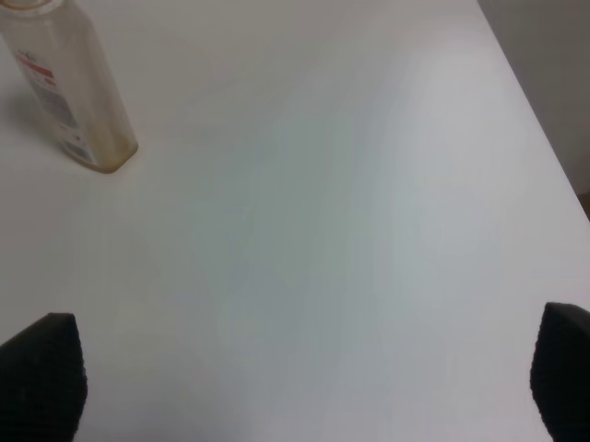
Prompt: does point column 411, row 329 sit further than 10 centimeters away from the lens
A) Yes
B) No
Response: A) Yes

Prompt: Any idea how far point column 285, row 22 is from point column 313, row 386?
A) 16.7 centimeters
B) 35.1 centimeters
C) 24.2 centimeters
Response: B) 35.1 centimeters

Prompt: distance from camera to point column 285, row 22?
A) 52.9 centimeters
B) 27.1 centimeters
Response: A) 52.9 centimeters

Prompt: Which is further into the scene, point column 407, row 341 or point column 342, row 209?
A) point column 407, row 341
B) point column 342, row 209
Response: B) point column 342, row 209

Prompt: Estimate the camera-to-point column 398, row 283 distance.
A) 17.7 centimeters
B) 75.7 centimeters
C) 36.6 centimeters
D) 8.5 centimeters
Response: C) 36.6 centimeters

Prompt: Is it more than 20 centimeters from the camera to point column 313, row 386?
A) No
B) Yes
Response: B) Yes

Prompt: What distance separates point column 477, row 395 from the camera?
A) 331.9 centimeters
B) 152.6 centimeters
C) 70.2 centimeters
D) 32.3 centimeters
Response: D) 32.3 centimeters

